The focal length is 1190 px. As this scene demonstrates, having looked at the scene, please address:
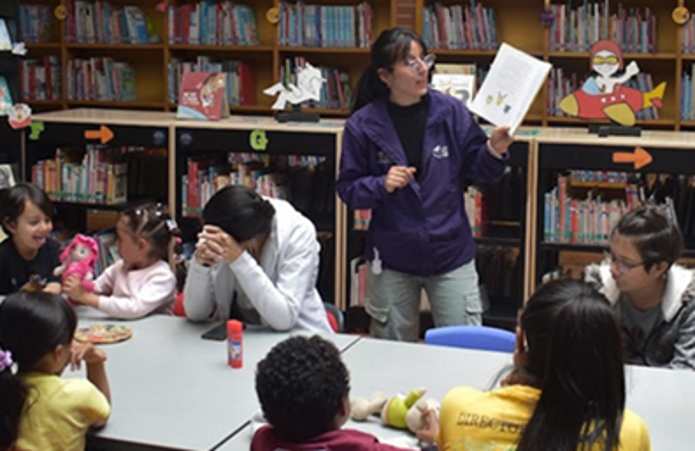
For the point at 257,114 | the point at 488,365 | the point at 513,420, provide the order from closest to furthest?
the point at 513,420 < the point at 488,365 < the point at 257,114

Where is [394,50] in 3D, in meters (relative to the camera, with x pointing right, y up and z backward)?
(0.17, 0.63, -4.23)

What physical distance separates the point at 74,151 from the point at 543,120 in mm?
2742

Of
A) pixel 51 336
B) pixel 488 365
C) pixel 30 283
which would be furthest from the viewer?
pixel 30 283

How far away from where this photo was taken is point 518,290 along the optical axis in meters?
6.01

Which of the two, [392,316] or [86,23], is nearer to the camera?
[392,316]

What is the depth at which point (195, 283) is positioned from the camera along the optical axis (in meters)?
3.87

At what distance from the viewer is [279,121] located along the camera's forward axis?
244 inches

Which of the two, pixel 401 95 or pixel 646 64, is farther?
pixel 646 64

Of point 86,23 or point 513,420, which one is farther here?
point 86,23

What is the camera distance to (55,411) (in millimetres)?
2789

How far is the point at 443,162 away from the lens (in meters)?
4.34

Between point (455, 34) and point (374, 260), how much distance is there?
10.3ft

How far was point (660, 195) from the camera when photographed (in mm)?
5858

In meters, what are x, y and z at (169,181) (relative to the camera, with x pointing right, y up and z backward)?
(-0.95, 0.23, -6.33)

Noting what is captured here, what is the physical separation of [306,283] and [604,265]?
0.95m

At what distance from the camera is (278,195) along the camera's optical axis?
6.37 metres

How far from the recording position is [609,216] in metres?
5.78

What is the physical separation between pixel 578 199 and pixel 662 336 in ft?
8.38

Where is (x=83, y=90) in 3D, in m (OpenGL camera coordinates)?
(-1.79, 0.92, -8.06)

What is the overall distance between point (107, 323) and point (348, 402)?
4.42ft

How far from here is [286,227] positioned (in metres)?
3.86

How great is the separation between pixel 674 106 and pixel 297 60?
2.36 metres
